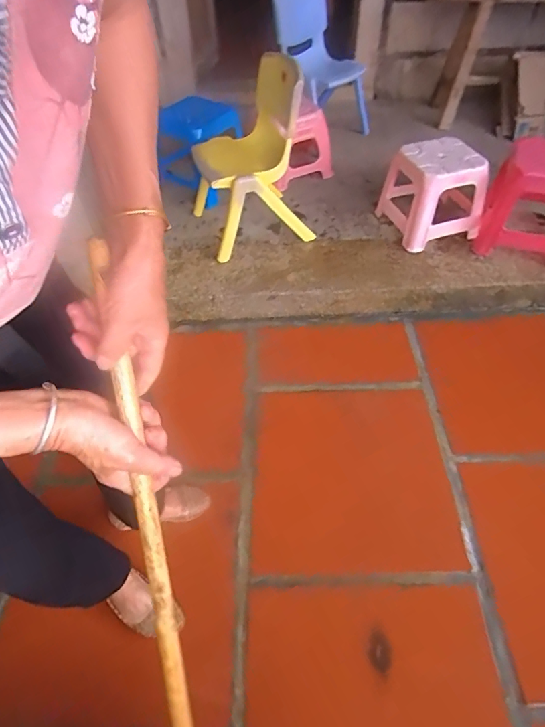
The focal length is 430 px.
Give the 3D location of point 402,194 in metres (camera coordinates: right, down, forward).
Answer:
(0.411, -0.537, 1.377)

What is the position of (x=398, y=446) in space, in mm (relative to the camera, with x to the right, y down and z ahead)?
(324, 213, 1110)

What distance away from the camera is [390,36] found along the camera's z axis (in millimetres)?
1951

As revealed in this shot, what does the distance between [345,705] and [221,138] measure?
1555 millimetres

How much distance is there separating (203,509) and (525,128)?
5.971 ft

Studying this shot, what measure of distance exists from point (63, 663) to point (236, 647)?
0.395 meters

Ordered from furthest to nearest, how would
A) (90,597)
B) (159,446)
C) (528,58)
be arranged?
(528,58) > (90,597) > (159,446)

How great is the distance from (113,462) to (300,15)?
1874mm

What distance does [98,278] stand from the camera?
15.19 inches

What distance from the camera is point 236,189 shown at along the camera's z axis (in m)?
1.245

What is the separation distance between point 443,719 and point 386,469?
1.597 feet

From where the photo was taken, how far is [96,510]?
1.063 m

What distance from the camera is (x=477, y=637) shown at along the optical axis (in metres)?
0.853

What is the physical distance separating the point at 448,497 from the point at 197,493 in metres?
0.590

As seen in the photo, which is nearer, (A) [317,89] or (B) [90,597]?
(B) [90,597]

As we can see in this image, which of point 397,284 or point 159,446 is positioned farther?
point 397,284

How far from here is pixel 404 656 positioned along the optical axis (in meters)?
0.870

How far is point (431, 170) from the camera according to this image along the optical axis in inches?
49.78

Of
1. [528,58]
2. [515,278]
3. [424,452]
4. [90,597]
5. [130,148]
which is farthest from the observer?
[528,58]

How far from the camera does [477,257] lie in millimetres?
1362

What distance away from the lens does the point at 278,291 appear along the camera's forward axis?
1.325 m

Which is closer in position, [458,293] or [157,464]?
[157,464]

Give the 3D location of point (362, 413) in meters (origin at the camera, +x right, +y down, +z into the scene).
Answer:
(0.245, 0.136, 1.177)
